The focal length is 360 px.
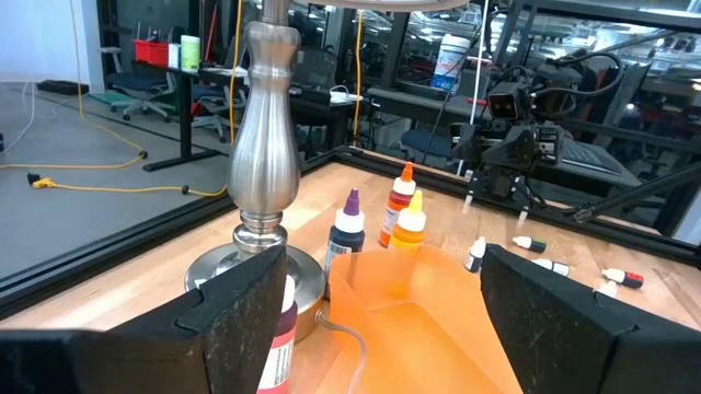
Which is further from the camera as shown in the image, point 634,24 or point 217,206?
point 634,24

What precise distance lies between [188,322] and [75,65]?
14.055 feet

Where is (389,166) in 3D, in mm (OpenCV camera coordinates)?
(83, -78, 826)

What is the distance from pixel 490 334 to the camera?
328 millimetres

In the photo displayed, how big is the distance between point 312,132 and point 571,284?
8.592ft

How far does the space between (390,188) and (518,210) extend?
262 mm

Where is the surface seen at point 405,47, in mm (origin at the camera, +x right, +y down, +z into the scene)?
(170, -498, 1150)

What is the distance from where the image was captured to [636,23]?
2344mm

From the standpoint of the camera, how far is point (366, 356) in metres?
0.299

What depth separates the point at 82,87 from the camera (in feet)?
11.055

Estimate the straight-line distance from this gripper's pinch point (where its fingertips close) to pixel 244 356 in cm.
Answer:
4.9

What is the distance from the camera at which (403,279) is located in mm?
380

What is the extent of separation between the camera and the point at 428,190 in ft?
2.516

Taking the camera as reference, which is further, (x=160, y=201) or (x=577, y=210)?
(x=160, y=201)

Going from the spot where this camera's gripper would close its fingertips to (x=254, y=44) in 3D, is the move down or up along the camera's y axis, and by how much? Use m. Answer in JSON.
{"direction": "up", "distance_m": 0.131}

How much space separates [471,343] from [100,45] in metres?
4.195

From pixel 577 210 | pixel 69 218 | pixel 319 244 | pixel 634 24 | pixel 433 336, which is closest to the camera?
pixel 433 336

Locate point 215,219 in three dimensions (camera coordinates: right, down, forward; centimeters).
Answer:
(-19.0, 2.6, 48.6)

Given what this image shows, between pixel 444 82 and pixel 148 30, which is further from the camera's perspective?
pixel 148 30

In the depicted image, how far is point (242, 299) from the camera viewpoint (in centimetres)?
7.4

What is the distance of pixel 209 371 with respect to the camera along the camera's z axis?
63 mm

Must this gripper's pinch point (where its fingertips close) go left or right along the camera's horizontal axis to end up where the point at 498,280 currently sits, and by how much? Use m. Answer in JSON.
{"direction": "right", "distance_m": 0.028}

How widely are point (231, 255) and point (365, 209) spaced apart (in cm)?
32.6

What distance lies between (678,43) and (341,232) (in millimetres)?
3160

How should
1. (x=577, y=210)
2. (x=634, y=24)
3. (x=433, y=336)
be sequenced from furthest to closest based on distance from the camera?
1. (x=634, y=24)
2. (x=577, y=210)
3. (x=433, y=336)

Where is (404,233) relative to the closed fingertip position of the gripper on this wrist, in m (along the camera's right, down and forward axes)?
(0.044, 0.016, 0.267)

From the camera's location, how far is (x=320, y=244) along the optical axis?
1.555 feet
